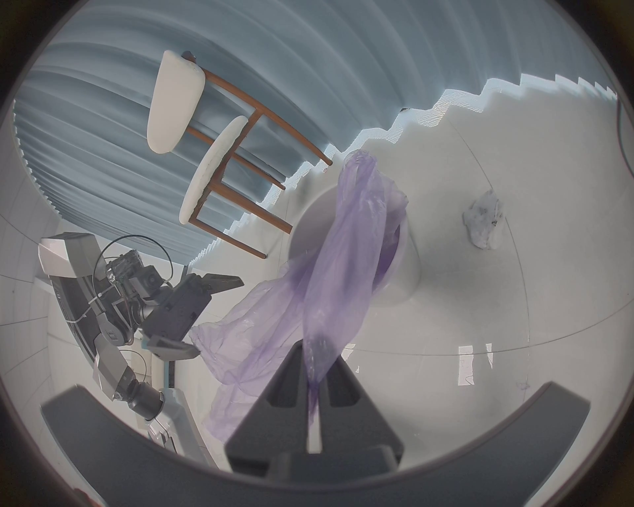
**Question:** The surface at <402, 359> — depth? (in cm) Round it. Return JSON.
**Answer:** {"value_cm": 33}

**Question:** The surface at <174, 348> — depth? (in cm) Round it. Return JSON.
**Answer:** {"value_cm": 12}

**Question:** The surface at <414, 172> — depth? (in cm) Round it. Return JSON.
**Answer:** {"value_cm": 45}

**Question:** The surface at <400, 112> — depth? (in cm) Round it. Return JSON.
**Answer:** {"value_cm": 55}

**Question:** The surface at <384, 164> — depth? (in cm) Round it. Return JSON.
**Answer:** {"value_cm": 54}

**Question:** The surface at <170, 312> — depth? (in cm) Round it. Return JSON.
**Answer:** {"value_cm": 16}

